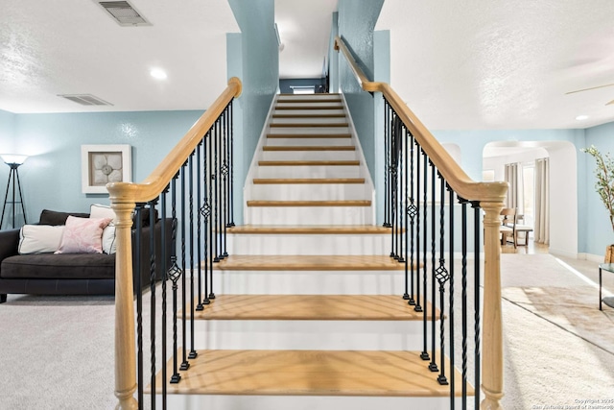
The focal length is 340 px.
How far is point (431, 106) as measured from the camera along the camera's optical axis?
4.75 meters

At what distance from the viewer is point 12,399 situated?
1.88 metres

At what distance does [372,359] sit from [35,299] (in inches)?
154

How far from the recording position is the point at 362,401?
133 centimetres

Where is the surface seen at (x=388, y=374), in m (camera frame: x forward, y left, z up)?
(1.42, -0.33, -0.70)

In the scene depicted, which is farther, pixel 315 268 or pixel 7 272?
pixel 7 272

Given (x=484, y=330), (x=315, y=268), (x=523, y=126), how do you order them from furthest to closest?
(x=523, y=126)
(x=315, y=268)
(x=484, y=330)

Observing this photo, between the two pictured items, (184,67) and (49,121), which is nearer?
(184,67)

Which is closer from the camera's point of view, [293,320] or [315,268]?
[293,320]

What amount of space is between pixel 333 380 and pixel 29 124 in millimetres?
5822

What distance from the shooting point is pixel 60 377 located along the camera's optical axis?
82.2 inches

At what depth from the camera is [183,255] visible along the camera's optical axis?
1.62 metres

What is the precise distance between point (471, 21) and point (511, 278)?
11.8 ft

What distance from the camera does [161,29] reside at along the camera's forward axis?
254 cm

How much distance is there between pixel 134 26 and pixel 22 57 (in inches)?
51.6

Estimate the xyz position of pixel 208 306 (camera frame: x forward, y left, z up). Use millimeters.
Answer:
(1746, 498, -515)

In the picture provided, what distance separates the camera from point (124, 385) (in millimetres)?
1073

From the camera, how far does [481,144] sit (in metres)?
6.41

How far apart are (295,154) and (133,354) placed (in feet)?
8.16

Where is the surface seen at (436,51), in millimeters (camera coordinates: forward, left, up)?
(2920, -1093, 1301)

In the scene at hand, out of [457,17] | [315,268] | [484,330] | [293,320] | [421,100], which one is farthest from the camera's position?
[421,100]

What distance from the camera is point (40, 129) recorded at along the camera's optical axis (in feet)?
16.5

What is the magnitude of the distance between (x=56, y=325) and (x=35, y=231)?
141cm
